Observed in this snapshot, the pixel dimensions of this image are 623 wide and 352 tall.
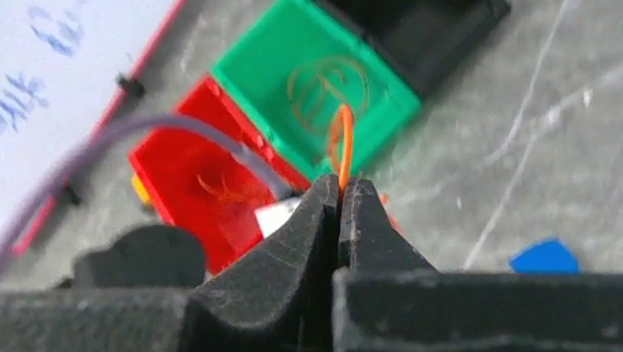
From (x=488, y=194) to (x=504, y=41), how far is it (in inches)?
5.97

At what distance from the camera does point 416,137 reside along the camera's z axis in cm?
55.0

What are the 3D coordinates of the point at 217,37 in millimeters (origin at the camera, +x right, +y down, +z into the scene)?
(-116, -173, 740)

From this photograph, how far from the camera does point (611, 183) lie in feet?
1.468

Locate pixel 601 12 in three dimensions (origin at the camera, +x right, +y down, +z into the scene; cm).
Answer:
(26.0, -14.6, 49.7)

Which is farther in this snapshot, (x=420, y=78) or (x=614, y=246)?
(x=420, y=78)

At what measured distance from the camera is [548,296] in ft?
0.109

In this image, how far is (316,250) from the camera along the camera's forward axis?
98mm

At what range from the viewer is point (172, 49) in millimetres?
774

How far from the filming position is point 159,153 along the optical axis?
61.7 cm

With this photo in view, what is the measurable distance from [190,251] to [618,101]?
1.168 feet

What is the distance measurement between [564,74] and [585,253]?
0.159m

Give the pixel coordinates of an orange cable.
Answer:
(340,141)

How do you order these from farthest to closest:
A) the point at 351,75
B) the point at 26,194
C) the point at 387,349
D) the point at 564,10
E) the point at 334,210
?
1. the point at 26,194
2. the point at 351,75
3. the point at 564,10
4. the point at 334,210
5. the point at 387,349

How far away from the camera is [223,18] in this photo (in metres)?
0.748

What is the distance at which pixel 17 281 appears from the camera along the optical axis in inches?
29.87

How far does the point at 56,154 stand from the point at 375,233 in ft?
2.309

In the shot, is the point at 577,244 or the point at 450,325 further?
the point at 577,244
